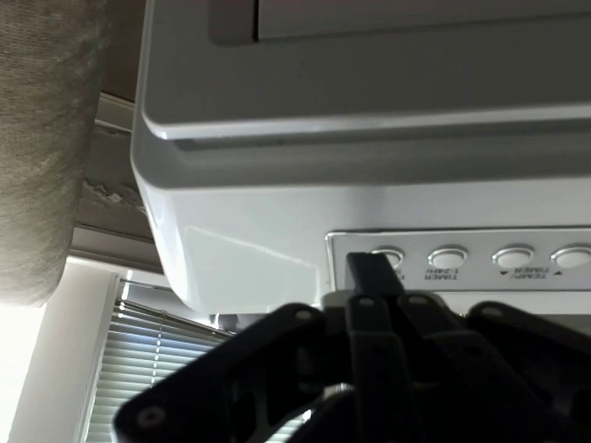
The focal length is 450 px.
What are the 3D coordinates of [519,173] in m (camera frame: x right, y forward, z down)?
(0.078, 0.158, -0.017)

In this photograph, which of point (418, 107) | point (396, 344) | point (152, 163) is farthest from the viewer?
point (152, 163)

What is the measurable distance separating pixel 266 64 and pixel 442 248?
0.332 ft

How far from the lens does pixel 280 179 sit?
0.551ft

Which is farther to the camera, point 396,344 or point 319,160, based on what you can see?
point 319,160

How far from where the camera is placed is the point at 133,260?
1.133m

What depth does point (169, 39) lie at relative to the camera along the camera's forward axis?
6.49 inches

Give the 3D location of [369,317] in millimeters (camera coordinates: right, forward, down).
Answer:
(20, 120, 26)

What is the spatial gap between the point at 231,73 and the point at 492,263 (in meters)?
0.131

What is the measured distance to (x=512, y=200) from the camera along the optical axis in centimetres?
16.5

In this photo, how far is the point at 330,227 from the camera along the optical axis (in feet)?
0.601

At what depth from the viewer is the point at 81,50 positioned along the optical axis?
0.326 meters

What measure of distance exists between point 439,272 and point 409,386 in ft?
0.398

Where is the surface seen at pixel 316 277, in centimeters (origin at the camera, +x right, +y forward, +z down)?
(1.0, 21.1, 2.6)

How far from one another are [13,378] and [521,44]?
114.7 cm

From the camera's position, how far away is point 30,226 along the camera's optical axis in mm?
534

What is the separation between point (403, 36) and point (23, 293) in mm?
787

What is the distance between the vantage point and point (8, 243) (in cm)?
55.3

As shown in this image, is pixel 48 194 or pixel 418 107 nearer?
pixel 418 107

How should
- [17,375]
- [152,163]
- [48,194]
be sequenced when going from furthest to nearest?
1. [17,375]
2. [48,194]
3. [152,163]

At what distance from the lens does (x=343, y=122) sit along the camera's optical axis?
0.152m

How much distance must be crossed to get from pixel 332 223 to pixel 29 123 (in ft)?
0.976

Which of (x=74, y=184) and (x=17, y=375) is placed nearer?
(x=74, y=184)
